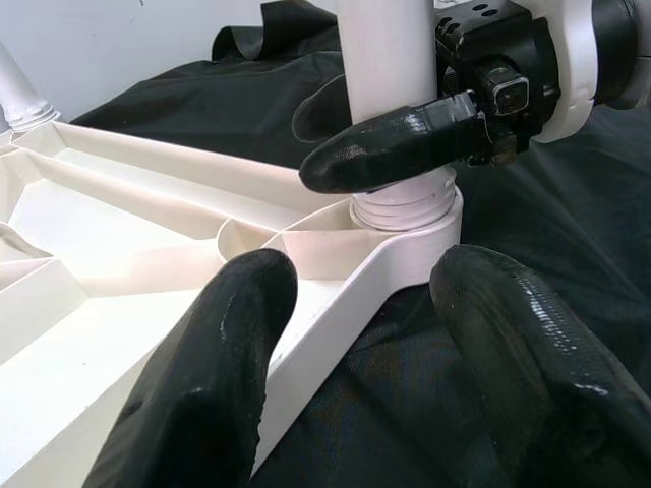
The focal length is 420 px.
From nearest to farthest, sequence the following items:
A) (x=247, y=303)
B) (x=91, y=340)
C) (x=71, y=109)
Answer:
(x=247, y=303) < (x=91, y=340) < (x=71, y=109)

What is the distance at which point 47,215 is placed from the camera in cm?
34.1

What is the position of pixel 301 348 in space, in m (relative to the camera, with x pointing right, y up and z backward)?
(-0.010, -0.041, -0.161)

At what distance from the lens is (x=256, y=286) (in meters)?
0.079

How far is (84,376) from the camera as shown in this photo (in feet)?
0.656

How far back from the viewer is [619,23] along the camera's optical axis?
14.3cm

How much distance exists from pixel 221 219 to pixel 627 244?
226 millimetres

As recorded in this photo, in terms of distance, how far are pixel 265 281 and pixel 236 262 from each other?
0.010 m

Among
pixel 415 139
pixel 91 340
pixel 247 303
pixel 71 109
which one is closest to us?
pixel 247 303

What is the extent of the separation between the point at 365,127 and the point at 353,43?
36mm

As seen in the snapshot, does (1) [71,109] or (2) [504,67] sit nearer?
(2) [504,67]

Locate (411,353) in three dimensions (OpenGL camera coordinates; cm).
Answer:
(3.9, -5.0, -19.0)

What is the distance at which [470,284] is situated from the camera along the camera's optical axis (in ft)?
0.266

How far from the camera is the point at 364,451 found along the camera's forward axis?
159mm

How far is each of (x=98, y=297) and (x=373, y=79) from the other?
7.86 inches

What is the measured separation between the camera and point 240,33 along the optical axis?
579mm

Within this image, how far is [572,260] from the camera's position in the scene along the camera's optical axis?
21.6cm

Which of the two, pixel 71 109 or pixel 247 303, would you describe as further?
pixel 71 109

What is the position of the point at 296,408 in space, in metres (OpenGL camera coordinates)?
(-0.012, -0.068, -0.171)

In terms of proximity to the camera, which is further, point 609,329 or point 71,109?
point 71,109

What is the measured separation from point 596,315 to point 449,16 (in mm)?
149

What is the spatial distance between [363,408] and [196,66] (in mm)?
581

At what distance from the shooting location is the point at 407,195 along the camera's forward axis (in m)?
0.187
